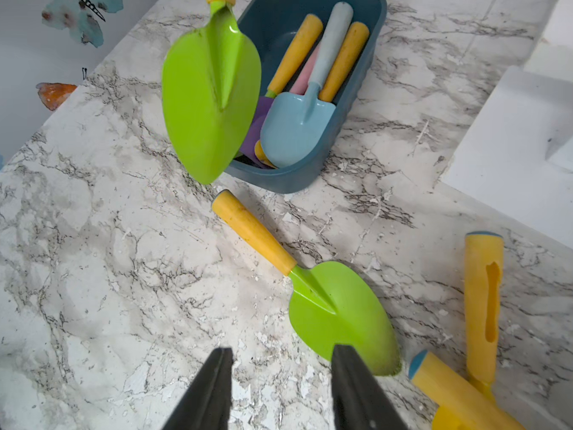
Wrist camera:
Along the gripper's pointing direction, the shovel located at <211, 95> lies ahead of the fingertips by 13.1 centimetres.
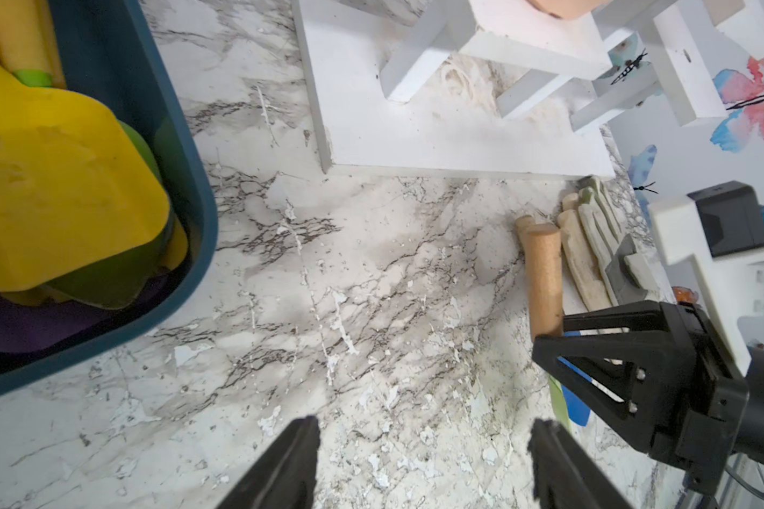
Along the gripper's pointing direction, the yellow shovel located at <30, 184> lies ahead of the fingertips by 8.6 centimetres.
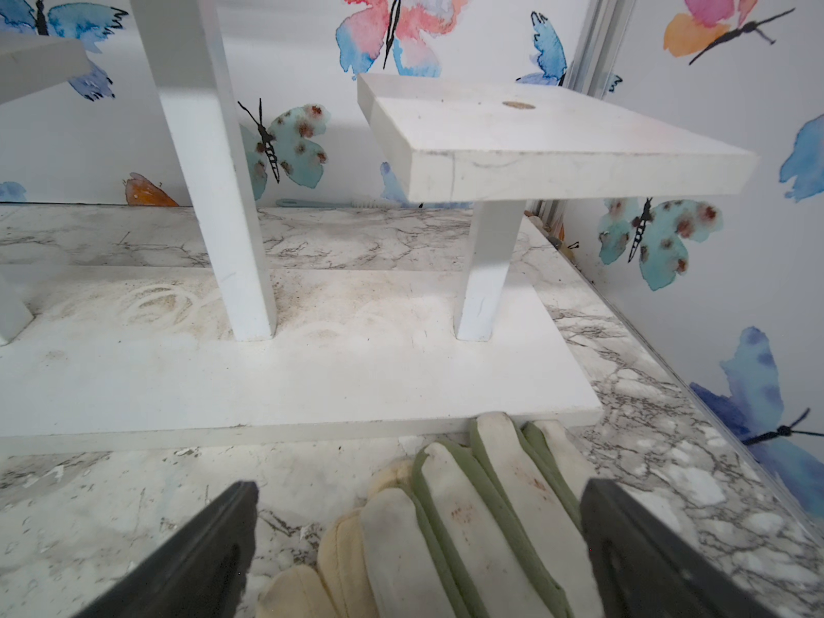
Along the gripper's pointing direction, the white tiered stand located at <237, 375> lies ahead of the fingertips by 11.7 centimetres.
